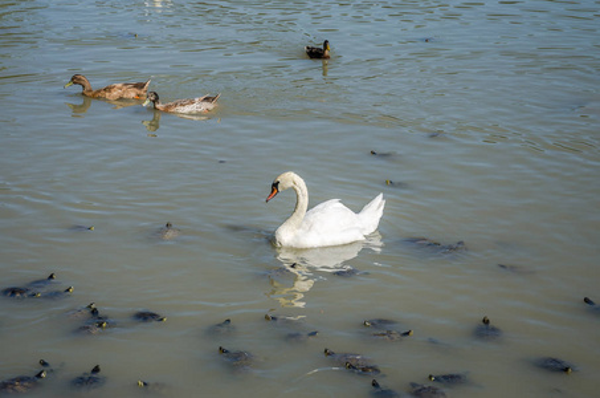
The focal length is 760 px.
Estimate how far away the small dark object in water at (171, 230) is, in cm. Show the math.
Edges: (173, 224), (161, 238)
Real size: about 26.0 cm
Size in pixels = sqrt((173 - 161)^2 + (238 - 224)^2) = 18 px
Distance from the camera = focal length * real size / size in pixels = 760 * 26.0 / 18 = 1097.8 cm
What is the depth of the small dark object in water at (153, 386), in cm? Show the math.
Edges: (136, 384), (165, 388)
Real size: about 29.3 cm
Size in pixels = sqrt((165 - 136)^2 + (388 - 384)^2) = 29 px
Distance from the camera = focal length * real size / size in pixels = 760 * 29.3 / 29 = 767.9 cm
